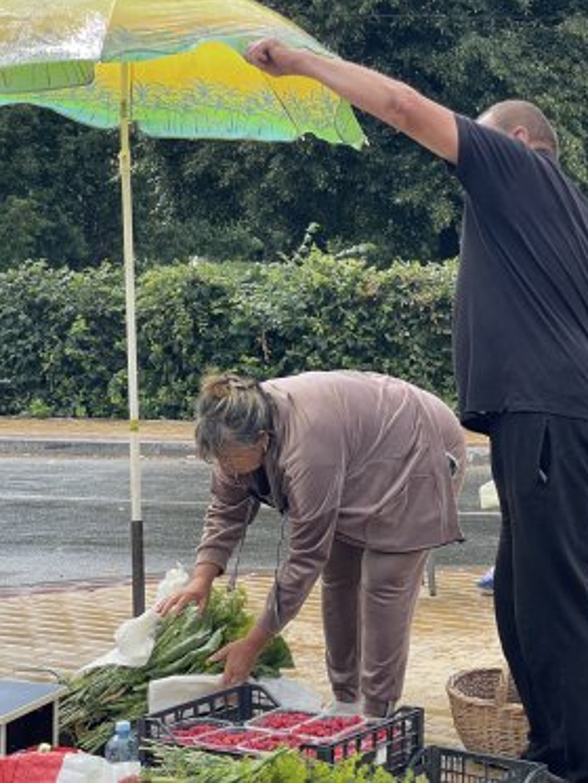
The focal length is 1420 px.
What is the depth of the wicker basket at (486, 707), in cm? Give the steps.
Endpoints: (486, 667), (486, 754)
Actual size ≈ 28.9 cm
Apparent size = 754 − 667 = 87 px
Distance from the camera = focal length × actual size ÷ apparent size = 1420 × 28.9 ÷ 87 = 471.7 cm
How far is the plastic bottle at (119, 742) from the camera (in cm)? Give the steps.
Endpoints: (121, 720), (121, 763)
Actual size ≈ 12.0 cm
Apparent size = 763 − 720 = 43 px
Distance from the camera = focal length × actual size ÷ apparent size = 1420 × 12.0 ÷ 43 = 396.3 cm
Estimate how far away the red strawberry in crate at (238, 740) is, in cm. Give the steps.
Endpoints: (201, 737), (267, 741)
Actual size ≈ 18.1 cm
Apparent size = √((267 − 201)² + (741 − 737)²) = 66 px
Distance from the camera = focal length × actual size ÷ apparent size = 1420 × 18.1 ÷ 66 = 389.4 cm
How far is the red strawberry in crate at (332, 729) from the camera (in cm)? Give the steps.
Endpoints: (292, 730), (363, 722)
Actual size ≈ 20.4 cm
Apparent size = √((363 − 292)² + (730 − 722)²) = 71 px
Distance from the camera = focal length × actual size ÷ apparent size = 1420 × 20.4 ÷ 71 = 408.0 cm
